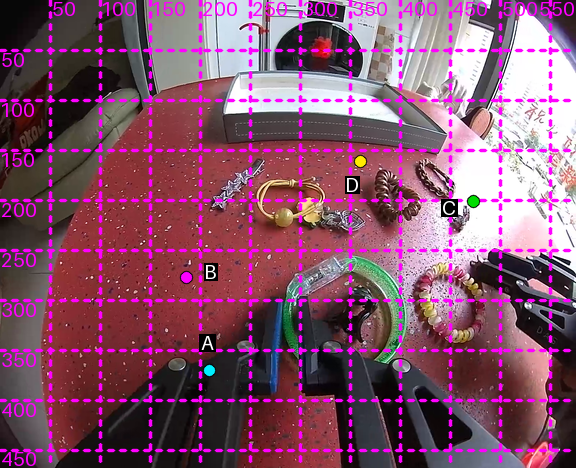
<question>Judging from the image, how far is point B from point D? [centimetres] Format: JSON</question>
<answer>{"answer_cm": 19.8}</answer>
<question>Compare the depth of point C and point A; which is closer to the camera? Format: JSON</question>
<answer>{"answer": "point A"}</answer>
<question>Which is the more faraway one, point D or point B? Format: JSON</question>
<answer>{"answer": "point D"}</answer>
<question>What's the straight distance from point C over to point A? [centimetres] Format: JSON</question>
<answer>{"answer_cm": 31.2}</answer>
